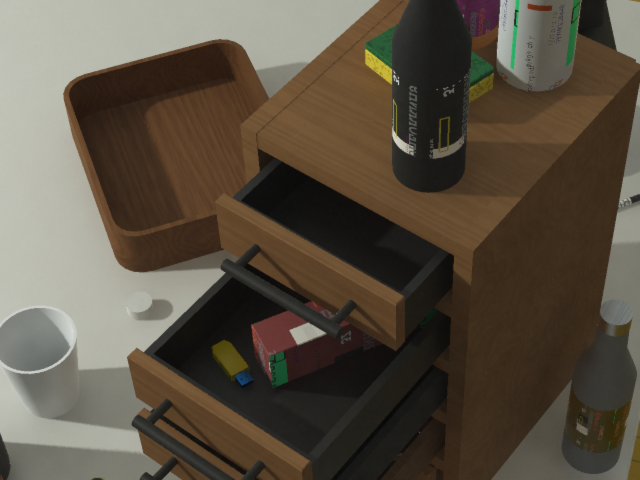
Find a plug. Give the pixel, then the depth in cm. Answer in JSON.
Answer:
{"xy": [232, 363], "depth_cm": 127.2}

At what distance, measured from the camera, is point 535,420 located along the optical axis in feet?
5.036

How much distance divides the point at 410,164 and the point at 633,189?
654 mm

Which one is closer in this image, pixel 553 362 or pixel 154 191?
pixel 553 362

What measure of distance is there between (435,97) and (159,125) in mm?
794

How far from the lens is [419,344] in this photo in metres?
1.230

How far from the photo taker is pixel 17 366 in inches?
61.79

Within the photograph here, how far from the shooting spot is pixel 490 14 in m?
1.277

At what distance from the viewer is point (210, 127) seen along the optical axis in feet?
6.048

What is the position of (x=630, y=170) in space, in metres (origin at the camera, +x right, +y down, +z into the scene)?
(0.374, -0.084, 1.773)

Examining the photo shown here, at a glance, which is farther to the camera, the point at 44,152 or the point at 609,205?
the point at 44,152

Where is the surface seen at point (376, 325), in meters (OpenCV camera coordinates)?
(0.045, 0.069, 1.181)

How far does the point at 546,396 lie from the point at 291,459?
457 mm

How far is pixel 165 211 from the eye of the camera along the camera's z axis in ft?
5.755

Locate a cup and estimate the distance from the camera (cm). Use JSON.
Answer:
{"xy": [39, 349], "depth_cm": 158.1}

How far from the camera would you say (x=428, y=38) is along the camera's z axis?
1.076 metres

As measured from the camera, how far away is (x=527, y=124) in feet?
4.060

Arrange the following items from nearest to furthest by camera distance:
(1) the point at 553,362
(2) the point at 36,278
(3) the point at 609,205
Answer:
(3) the point at 609,205
(1) the point at 553,362
(2) the point at 36,278

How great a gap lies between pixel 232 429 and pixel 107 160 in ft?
2.330
